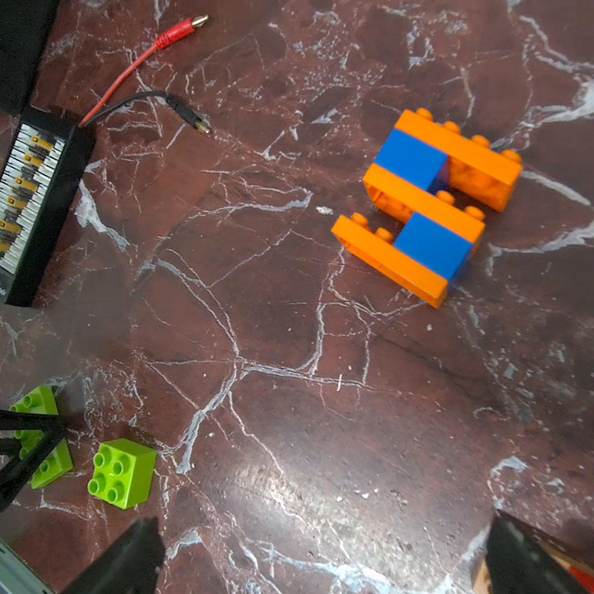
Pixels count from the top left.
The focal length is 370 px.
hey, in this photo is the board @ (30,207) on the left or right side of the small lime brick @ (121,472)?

Left.

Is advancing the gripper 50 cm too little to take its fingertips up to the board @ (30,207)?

Nope.

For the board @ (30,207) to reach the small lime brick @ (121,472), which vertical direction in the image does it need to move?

Down.

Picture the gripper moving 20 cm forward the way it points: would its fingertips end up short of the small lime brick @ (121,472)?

Nope.

